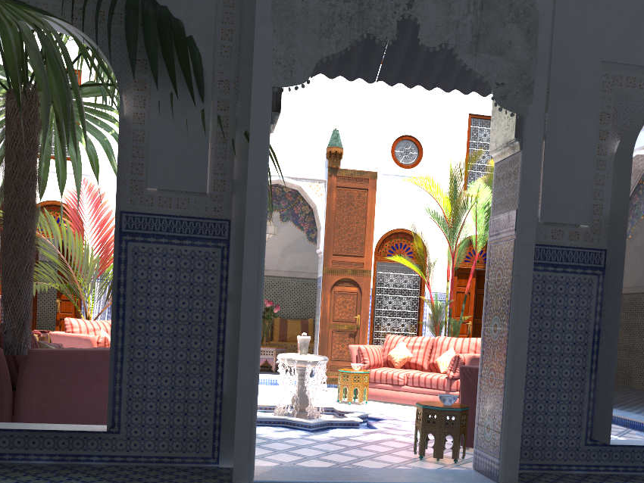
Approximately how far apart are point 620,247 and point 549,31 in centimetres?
102

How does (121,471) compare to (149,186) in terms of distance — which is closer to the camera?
(121,471)

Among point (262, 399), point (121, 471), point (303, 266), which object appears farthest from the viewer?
point (303, 266)

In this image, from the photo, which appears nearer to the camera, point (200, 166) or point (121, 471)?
point (121, 471)

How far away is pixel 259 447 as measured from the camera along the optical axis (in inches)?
149

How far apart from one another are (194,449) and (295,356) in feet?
7.19

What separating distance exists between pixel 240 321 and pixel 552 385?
1.58 meters

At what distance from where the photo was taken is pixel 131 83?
2981 millimetres

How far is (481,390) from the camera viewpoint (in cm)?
307

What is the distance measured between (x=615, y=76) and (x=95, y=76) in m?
3.31

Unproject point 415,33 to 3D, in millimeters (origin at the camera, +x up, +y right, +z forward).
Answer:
(1070, 489, 3725)

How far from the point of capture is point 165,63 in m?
2.92

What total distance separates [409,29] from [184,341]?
200 centimetres

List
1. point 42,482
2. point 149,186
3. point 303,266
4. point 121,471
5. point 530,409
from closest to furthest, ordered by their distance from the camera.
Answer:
point 42,482 → point 121,471 → point 149,186 → point 530,409 → point 303,266

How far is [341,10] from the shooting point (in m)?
2.88

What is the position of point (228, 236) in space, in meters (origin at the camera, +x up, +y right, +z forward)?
(0.02, -0.41, 2.98)

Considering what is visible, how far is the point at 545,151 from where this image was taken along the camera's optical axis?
3277mm

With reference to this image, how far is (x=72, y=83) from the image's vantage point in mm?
2779

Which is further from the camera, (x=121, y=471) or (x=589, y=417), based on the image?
(x=589, y=417)

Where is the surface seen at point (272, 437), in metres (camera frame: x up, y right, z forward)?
(-1.25, -0.32, 4.12)

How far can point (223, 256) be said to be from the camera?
2.97m

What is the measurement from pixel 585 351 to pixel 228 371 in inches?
68.3

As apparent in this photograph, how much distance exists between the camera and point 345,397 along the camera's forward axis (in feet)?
20.9
